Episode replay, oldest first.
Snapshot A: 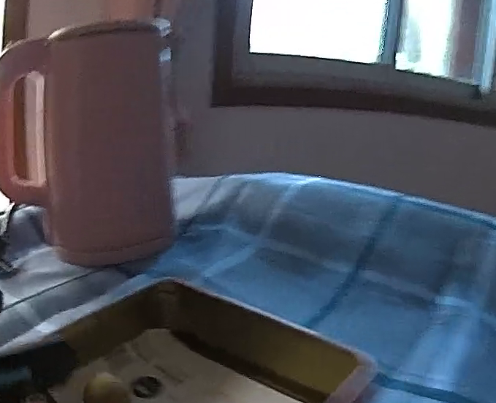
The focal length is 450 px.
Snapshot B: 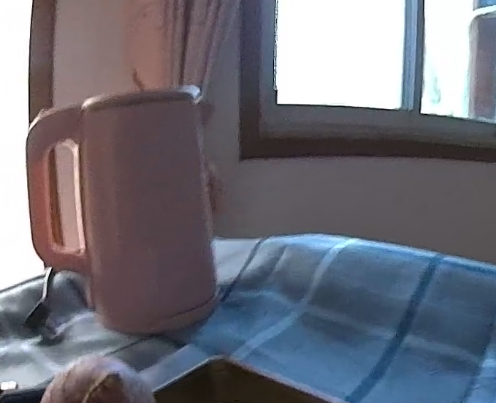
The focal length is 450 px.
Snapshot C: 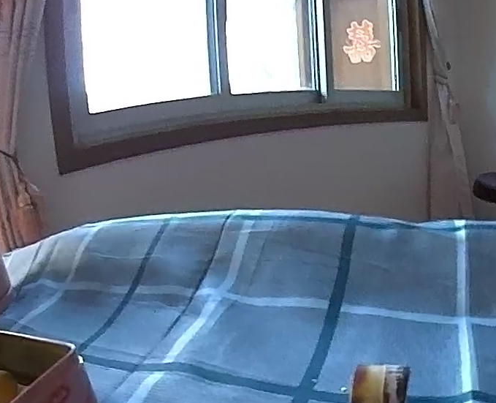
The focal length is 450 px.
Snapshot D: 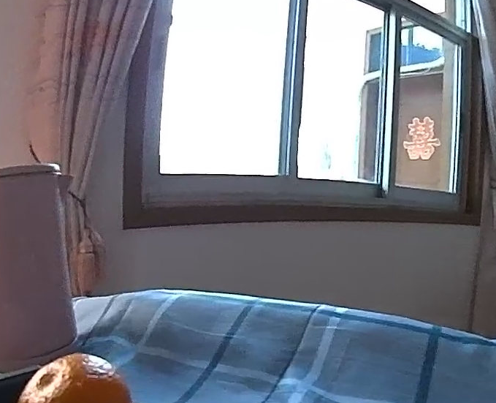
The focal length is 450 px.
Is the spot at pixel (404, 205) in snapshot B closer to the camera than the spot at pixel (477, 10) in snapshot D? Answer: yes
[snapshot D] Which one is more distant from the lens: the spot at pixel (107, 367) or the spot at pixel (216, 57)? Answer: spot at pixel (216, 57)
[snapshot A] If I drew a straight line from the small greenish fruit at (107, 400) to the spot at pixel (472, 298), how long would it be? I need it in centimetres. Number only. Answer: 27.4
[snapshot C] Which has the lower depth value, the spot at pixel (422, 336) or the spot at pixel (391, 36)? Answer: spot at pixel (422, 336)
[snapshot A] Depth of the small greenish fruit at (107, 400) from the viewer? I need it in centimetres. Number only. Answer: 20.8
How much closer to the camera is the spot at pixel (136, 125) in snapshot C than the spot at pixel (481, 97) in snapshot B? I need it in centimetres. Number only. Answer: 21.6
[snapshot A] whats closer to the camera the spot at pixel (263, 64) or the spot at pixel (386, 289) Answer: spot at pixel (386, 289)
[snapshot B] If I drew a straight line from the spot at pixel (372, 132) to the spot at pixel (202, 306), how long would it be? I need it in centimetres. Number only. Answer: 107.1
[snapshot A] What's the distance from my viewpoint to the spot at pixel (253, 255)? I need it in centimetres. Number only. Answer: 40.5
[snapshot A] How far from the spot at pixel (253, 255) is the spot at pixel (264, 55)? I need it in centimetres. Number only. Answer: 98.6
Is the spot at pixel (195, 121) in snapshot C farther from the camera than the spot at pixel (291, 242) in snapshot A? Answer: yes
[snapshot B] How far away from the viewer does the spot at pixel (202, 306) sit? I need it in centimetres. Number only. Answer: 44.1
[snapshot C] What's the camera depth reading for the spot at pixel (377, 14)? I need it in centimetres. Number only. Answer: 220.9
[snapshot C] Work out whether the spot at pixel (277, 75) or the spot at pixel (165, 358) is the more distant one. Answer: spot at pixel (277, 75)
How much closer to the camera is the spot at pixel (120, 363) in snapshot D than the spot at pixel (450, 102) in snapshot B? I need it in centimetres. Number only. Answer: 113.6
